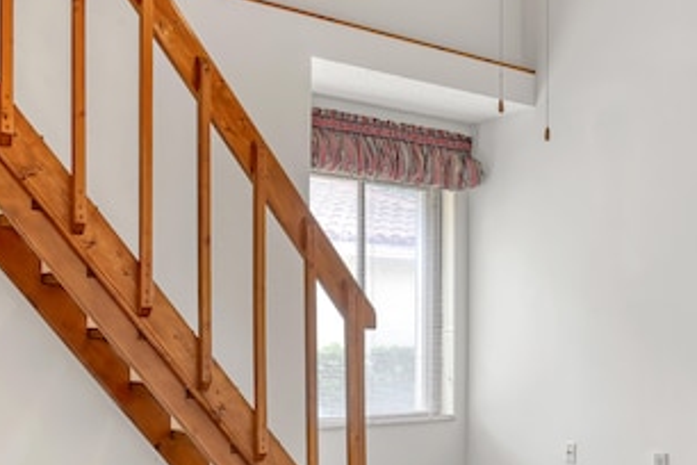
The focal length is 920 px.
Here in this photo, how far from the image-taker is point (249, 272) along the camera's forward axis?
4.31 metres

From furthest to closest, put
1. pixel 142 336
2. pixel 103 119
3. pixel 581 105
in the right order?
pixel 581 105
pixel 103 119
pixel 142 336

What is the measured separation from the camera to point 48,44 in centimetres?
393

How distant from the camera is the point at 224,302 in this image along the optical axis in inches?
167

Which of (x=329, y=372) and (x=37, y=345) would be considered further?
(x=329, y=372)

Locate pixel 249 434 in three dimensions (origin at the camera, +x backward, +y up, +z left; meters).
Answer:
(-3.44, -0.76, 0.37)

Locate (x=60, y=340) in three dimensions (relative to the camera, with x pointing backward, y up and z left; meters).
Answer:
(-3.82, -0.44, 1.15)

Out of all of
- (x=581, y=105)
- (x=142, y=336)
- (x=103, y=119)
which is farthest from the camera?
(x=581, y=105)

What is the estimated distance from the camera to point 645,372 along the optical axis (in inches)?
179

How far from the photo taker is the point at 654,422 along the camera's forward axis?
4456 mm

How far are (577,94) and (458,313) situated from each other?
1.53 m

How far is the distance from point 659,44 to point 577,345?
164cm

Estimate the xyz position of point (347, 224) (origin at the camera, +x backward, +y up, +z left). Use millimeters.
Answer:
(-5422, 41, 0)

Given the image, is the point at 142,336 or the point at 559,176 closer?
the point at 142,336

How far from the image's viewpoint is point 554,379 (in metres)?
5.09

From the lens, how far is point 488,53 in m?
5.41

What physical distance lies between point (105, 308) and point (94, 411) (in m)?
0.89

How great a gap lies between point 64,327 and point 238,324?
87 cm

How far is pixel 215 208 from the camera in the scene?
14.0ft

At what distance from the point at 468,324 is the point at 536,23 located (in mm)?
1863

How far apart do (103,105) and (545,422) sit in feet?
9.46

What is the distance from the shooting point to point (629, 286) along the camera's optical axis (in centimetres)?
467
